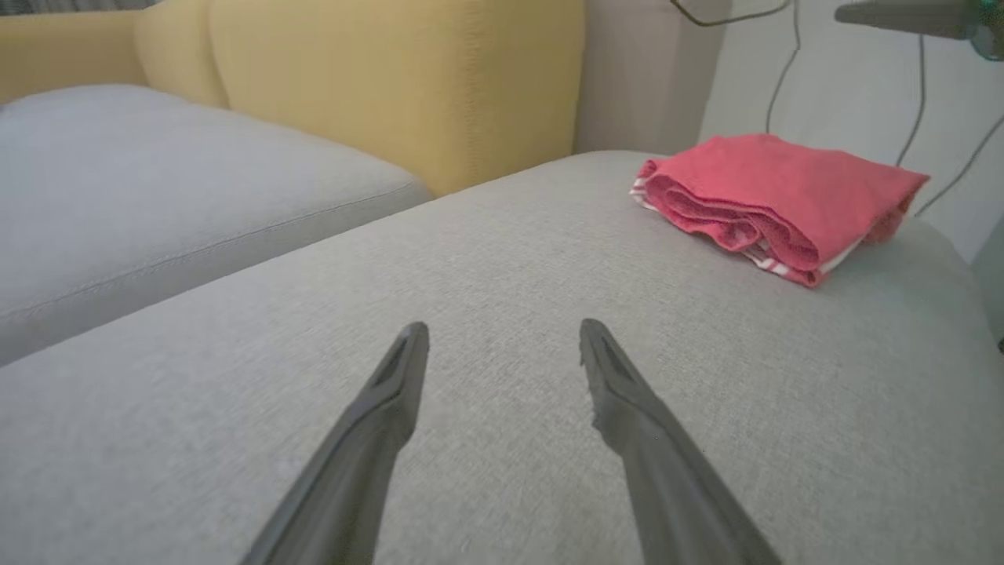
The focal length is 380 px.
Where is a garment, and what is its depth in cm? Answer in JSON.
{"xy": [786, 201], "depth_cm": 27.4}
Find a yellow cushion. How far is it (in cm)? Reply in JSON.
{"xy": [430, 81], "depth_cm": 57.4}
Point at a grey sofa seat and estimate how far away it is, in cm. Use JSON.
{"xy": [161, 191], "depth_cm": 49.1}
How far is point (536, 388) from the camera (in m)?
0.179
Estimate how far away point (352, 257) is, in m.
0.288
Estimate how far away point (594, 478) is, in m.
0.145
